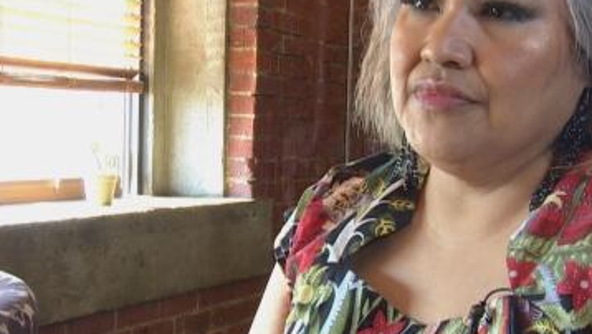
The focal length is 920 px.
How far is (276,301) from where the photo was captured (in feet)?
4.68

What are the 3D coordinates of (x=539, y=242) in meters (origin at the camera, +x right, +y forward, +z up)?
(0.31, 1.16, -0.09)

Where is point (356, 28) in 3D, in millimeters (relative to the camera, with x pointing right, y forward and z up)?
(249, 3776, 569)

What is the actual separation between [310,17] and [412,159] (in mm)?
2052

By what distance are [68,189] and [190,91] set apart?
54 centimetres

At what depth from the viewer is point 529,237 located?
1170 mm

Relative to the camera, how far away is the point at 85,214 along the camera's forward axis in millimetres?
2558

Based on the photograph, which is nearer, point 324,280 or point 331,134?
point 324,280

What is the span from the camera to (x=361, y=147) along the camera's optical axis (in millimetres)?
3921

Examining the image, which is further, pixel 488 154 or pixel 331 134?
pixel 331 134

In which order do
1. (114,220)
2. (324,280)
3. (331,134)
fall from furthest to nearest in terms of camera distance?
(331,134) > (114,220) > (324,280)

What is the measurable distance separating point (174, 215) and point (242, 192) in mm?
408

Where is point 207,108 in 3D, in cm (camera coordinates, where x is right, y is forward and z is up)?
(-30, 316, 20)

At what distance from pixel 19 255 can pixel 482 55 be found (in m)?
1.43

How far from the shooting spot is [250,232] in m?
3.14

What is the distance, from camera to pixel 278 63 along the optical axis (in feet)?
10.7

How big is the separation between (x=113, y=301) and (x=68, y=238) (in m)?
0.28

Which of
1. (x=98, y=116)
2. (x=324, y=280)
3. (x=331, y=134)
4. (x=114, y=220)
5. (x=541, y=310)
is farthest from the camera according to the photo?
(x=331, y=134)

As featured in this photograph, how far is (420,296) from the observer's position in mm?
1271

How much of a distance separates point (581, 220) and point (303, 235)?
0.46m

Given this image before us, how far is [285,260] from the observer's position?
1.45m

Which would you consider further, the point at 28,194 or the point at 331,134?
the point at 331,134

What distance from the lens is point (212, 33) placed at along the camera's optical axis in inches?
124
